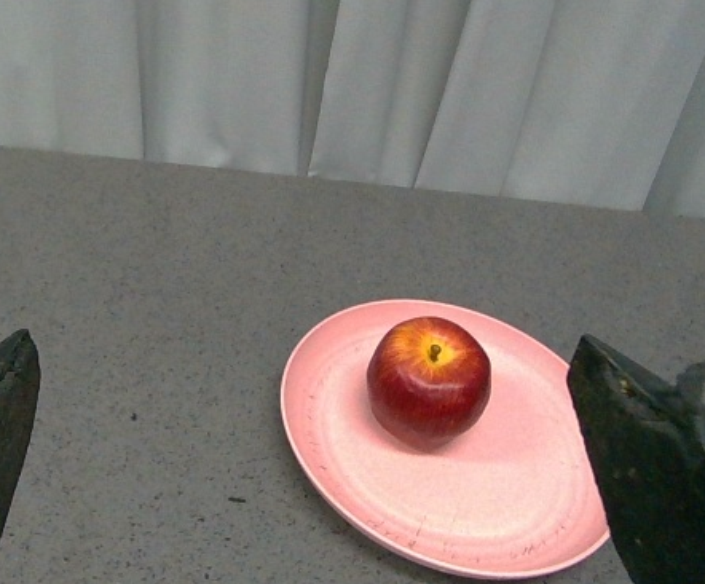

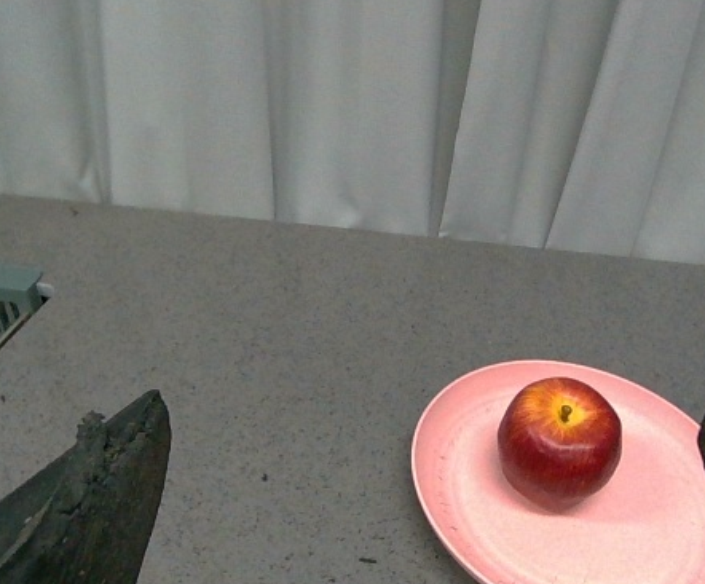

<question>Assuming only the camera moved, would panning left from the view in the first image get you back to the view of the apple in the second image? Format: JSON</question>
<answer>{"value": "yes"}</answer>
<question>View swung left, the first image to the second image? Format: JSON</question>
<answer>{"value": "yes"}</answer>
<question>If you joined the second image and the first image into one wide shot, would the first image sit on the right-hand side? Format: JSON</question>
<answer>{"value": "yes"}</answer>
